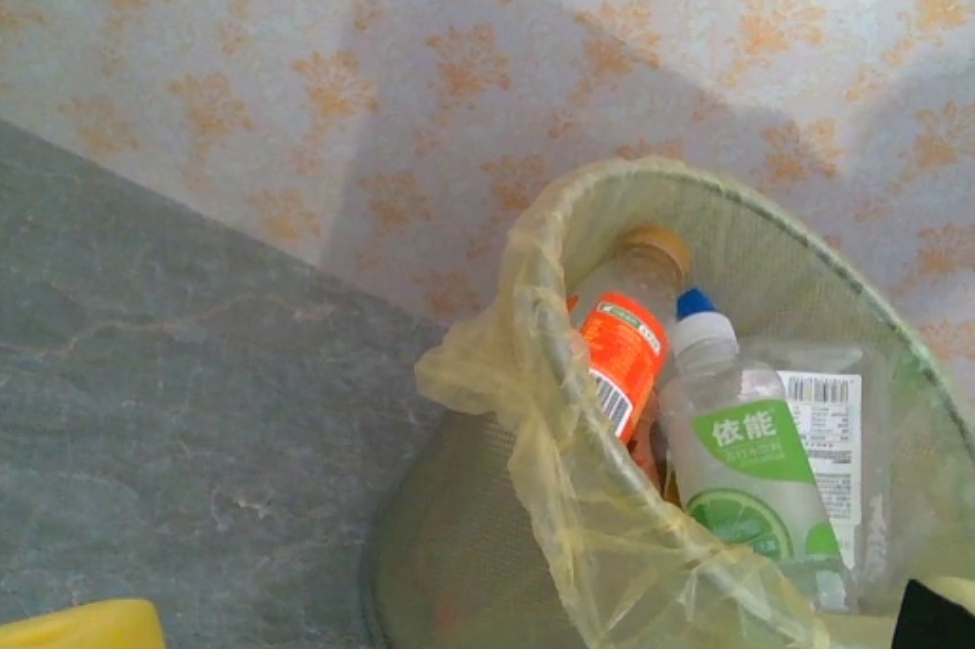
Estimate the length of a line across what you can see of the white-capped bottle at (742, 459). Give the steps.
Physical size ≈ 5.5 cm
Endpoints: (678, 482), (800, 440)
Apparent size = √((800 − 678)² + (482 − 440)²) = 129 px
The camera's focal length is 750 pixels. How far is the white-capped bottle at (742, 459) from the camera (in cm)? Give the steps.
Depth = focal length × physical size ÷ apparent size = 750 × 5.5 ÷ 129 = 32.0 cm
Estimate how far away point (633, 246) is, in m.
0.404
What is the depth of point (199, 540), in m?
0.439
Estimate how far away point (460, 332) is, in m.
0.339
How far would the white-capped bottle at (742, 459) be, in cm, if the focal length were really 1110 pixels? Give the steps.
Depth = focal length × physical size ÷ apparent size = 1110 × 5.5 ÷ 129 = 47.3 cm
